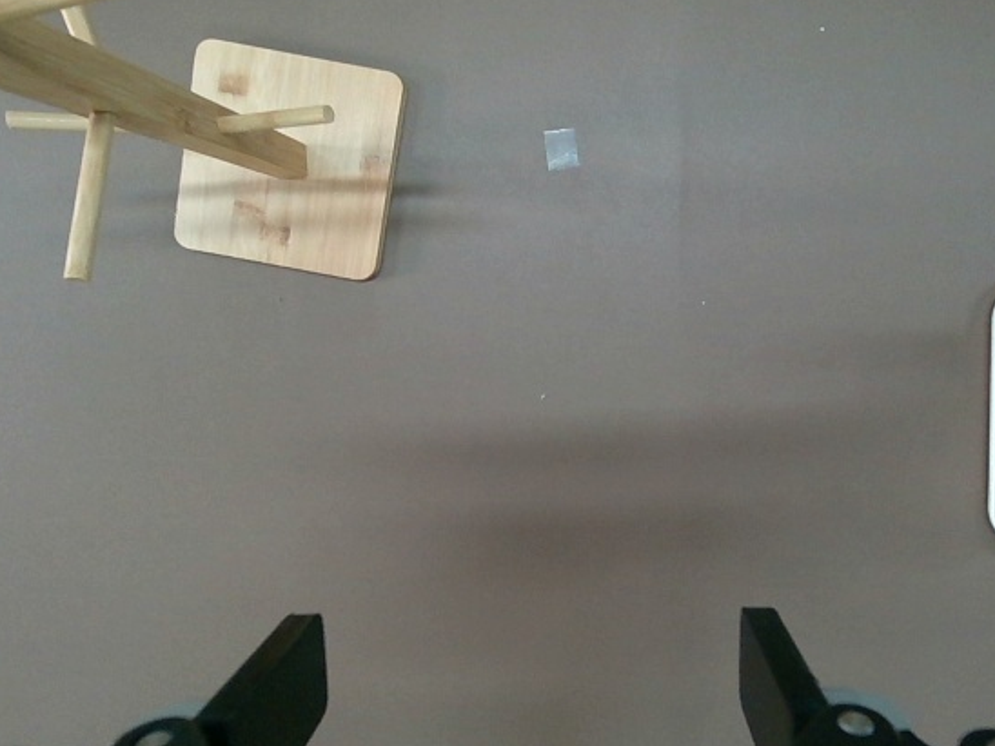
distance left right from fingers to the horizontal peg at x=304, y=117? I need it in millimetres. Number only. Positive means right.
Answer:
-141
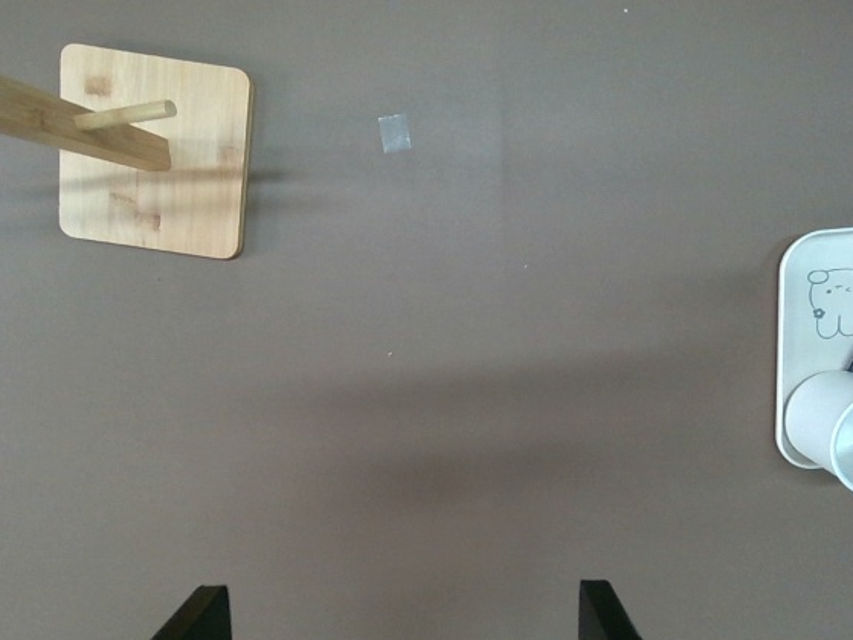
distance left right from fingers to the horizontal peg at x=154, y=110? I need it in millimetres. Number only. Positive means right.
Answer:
-165
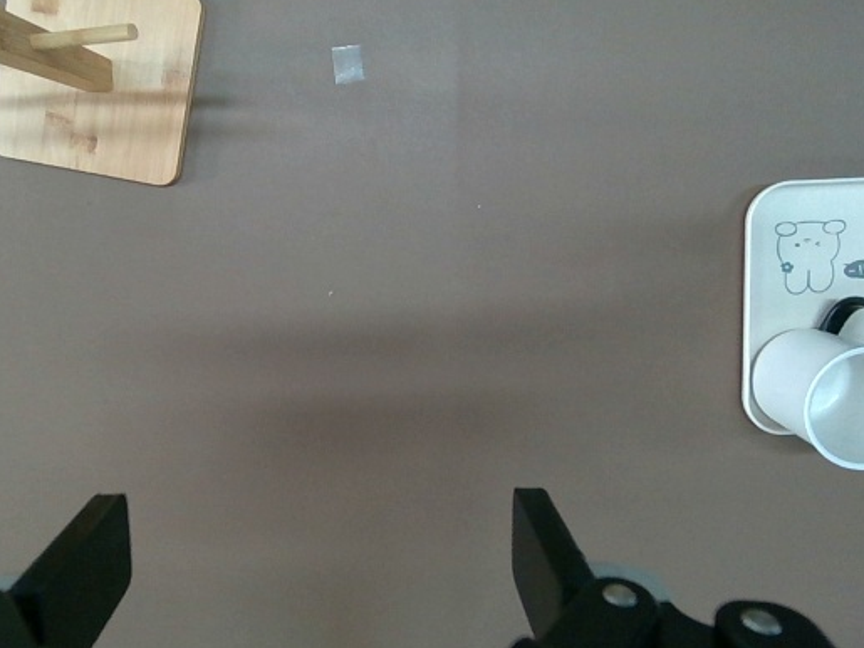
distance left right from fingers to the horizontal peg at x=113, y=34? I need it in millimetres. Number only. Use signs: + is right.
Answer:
-139
